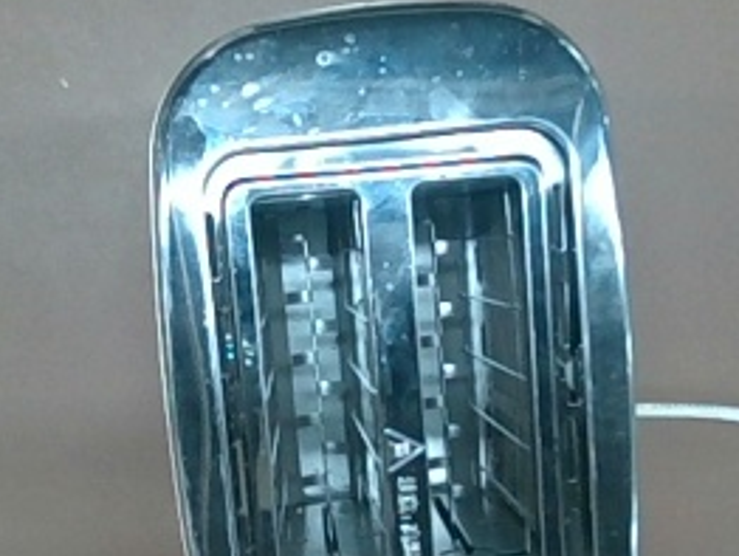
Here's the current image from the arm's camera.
### Find out if the spot at pixel 362,184 is farther than 20 cm from the camera
Format: JSON
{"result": true}

### Please estimate how far the spot at pixel 224,292 lies from the spot at pixel 224,215. In centimeters, please. Format: JSON
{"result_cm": 2.4}

### What's the camera's distance to the spot at pixel 602,500? In centimeters, please. Format: JSON
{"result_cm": 36.7}

### Roughly how far is the spot at pixel 362,66 from the spot at pixel 602,500 in the actual scene? In centimeters, please. Format: JSON
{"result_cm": 16.3}

